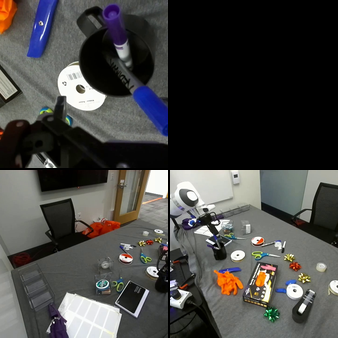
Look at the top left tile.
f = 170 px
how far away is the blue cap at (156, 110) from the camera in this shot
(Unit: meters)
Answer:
0.139 meters
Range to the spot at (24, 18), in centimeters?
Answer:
33.0 centimeters
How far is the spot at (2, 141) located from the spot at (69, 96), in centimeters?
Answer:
26.7 centimeters
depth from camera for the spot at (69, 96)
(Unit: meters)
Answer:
0.358 meters
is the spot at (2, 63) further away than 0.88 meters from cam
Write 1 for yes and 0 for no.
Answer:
0
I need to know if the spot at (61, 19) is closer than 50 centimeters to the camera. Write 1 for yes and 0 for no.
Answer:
1
